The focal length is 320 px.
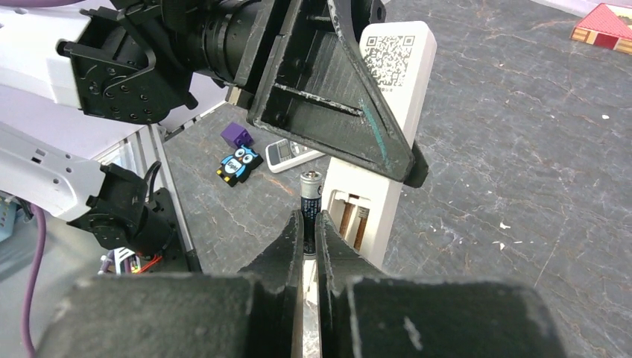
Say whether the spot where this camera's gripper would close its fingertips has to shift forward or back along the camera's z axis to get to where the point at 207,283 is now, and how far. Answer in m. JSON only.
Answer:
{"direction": "back", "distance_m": 0.116}

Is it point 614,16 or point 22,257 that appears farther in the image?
point 22,257

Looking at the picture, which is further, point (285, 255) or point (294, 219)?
point (294, 219)

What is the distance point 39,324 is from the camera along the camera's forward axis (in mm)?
484

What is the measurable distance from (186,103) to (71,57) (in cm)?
7.8

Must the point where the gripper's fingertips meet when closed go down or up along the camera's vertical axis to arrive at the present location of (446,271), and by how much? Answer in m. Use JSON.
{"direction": "down", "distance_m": 0.086}

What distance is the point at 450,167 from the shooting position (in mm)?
429

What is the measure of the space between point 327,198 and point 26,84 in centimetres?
24.6

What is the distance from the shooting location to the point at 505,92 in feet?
1.539

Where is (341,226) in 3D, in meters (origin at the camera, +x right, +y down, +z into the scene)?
(0.014, 0.024, 0.167)

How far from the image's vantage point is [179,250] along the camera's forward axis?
18.57 inches

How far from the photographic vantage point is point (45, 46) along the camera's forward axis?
0.219 metres

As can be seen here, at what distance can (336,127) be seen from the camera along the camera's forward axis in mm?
161

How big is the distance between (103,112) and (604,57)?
62.2 centimetres

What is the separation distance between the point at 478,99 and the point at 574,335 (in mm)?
319

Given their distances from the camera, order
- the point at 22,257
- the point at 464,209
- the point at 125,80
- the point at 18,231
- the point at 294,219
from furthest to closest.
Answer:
the point at 18,231 → the point at 22,257 → the point at 464,209 → the point at 125,80 → the point at 294,219

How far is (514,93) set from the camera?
1.521 feet

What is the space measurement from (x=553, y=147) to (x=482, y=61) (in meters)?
0.190

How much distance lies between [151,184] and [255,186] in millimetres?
186

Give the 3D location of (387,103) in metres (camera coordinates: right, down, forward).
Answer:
(0.035, -0.037, 0.155)

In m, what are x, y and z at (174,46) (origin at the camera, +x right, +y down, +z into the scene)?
(-0.099, -0.095, 0.227)

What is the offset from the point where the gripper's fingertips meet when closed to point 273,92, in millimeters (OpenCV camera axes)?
(-20, -62, 16)

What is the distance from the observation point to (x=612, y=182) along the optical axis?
359 mm

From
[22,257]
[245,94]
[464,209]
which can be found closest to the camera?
[245,94]

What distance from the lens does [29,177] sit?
326 millimetres

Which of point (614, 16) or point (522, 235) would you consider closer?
point (522, 235)

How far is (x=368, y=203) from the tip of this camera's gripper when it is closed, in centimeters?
2.9
